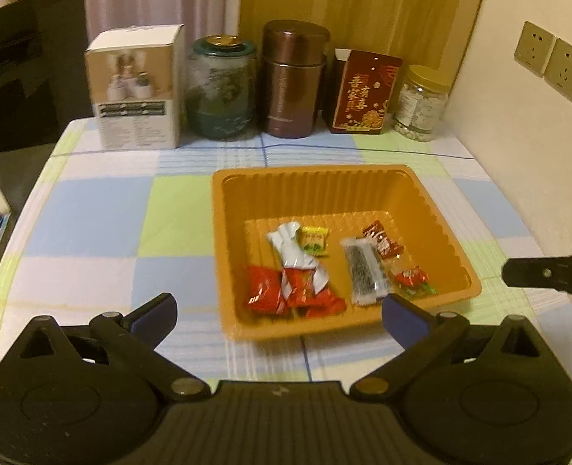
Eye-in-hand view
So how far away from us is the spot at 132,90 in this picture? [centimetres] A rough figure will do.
39
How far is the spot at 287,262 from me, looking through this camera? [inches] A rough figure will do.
13
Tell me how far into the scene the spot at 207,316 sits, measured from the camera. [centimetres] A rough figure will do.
31
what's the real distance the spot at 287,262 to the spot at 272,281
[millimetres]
33
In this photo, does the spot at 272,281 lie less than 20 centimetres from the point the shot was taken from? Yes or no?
No.
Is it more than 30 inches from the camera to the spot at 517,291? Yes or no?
No.
